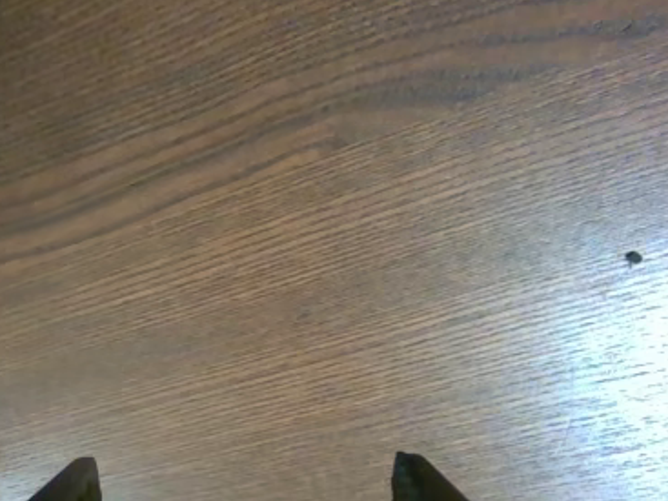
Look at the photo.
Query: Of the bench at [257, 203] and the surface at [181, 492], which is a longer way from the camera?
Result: That would be the surface at [181, 492].
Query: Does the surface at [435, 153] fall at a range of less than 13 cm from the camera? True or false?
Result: False.
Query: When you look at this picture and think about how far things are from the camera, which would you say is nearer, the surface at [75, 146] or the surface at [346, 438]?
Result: The surface at [75, 146] is nearer.
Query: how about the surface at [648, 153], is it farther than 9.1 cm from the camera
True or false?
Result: True.
